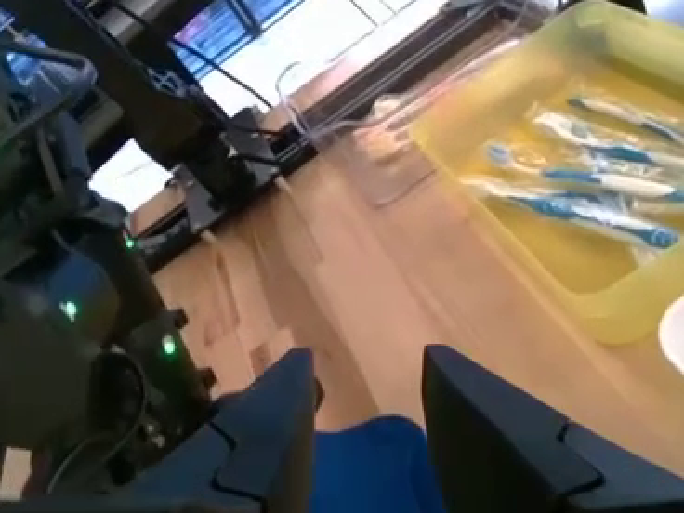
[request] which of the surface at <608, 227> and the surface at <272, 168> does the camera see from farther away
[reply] surface at <272, 168>
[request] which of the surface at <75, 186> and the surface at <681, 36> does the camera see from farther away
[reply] surface at <681, 36>
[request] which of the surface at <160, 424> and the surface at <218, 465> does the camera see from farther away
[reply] surface at <160, 424>
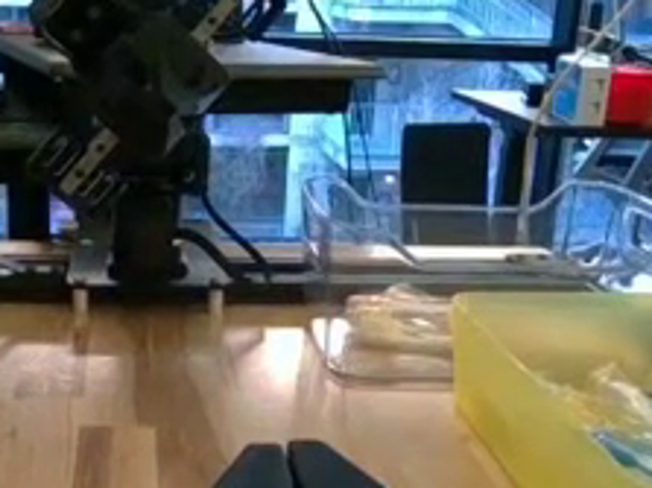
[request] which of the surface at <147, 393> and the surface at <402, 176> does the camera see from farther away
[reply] surface at <402, 176>
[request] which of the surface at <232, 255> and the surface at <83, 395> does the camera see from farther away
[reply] surface at <232, 255>
